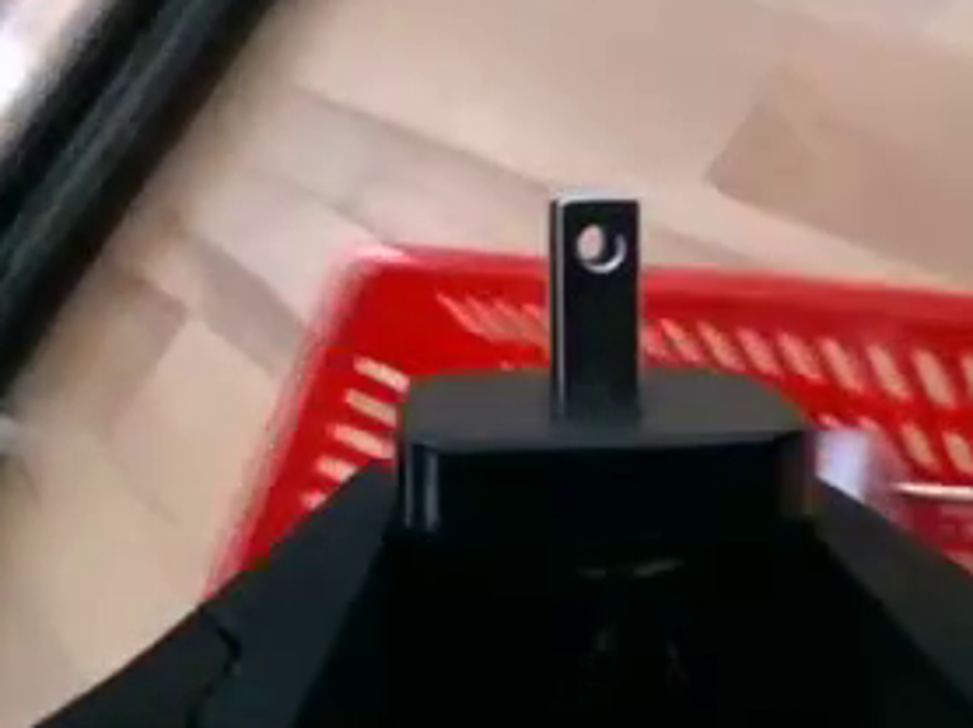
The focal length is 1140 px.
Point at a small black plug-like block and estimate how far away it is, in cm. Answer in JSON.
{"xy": [600, 593], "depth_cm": 8.4}
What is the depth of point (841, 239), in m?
0.23
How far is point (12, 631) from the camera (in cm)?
32.1
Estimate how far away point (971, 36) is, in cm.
23.5
